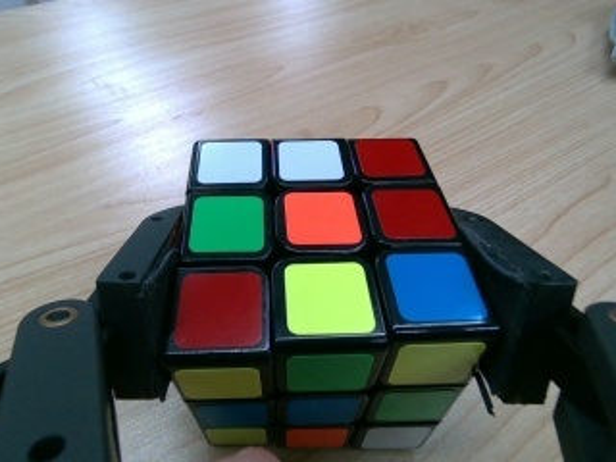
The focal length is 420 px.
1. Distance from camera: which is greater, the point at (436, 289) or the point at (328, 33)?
point at (328, 33)
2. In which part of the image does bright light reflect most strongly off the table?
The strongest reflection on the table appears in the upper left part of the image.
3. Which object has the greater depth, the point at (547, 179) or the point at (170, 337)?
point at (547, 179)
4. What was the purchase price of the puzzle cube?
Cannot be determined from the photo.
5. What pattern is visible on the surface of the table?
The table surface displays a light wood-grain pattern.
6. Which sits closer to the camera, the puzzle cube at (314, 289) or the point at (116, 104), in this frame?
puzzle cube at (314, 289)
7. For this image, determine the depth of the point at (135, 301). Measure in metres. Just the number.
0.062
